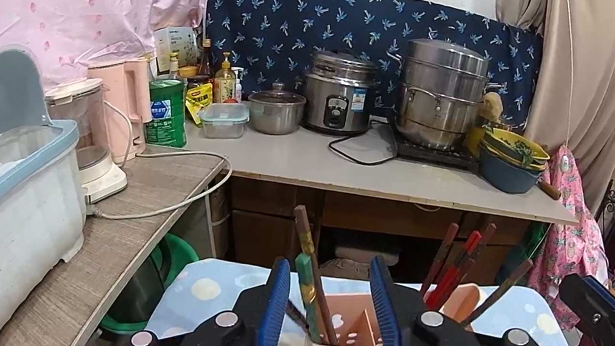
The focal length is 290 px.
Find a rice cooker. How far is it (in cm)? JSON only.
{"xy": [340, 85], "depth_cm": 87.5}
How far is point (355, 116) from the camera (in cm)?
93.5
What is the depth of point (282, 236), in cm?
90.8
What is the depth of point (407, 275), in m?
1.18
